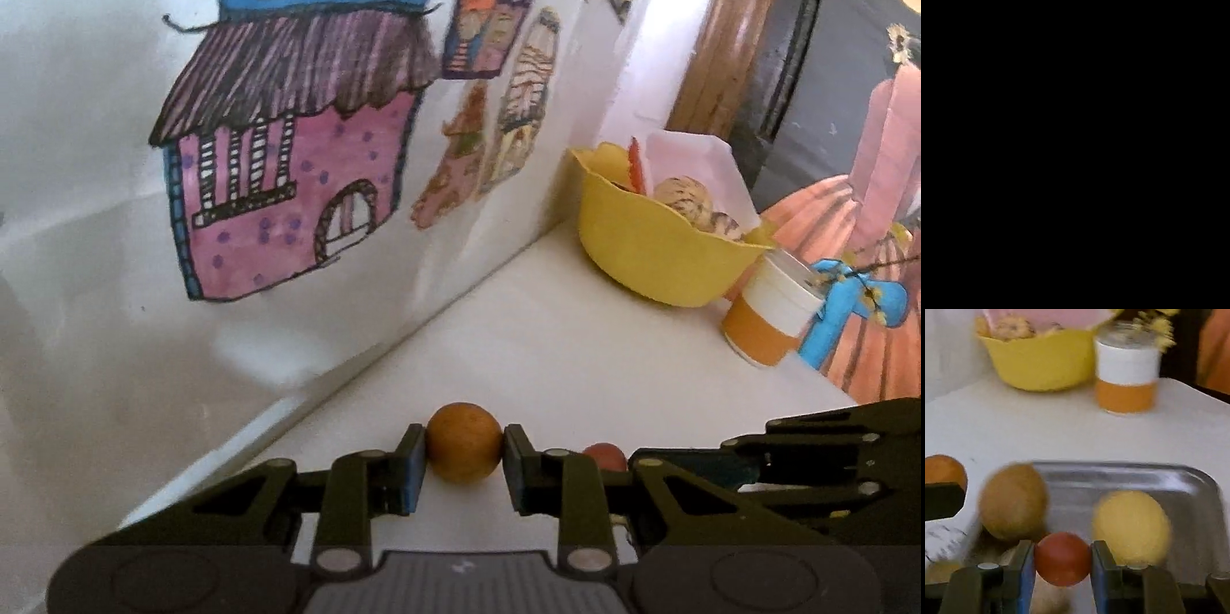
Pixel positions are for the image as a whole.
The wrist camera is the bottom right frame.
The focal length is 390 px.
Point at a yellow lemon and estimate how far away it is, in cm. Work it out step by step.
Position in the image: (1131, 526)
Endpoints: (1092, 529), (1172, 529)
Apparent size = 1172 − 1092 = 80 px
Real size ≈ 5.5 cm
Distance = focal length × real size ÷ apparent size = 390 × 5.5 ÷ 80 = 26.8 cm
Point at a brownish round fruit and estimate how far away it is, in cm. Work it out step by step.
Position in the image: (1013, 500)
Endpoints: (978, 505), (1048, 505)
Apparent size = 1048 − 978 = 70 px
Real size ≈ 5.6 cm
Distance = focal length × real size ÷ apparent size = 390 × 5.6 ÷ 70 = 31.2 cm
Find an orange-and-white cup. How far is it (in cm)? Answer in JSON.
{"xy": [1126, 376], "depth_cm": 46.2}
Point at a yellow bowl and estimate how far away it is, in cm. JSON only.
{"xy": [1043, 354], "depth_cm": 48.5}
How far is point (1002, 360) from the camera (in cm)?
51.7
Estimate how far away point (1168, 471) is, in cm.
35.6
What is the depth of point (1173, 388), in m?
0.57
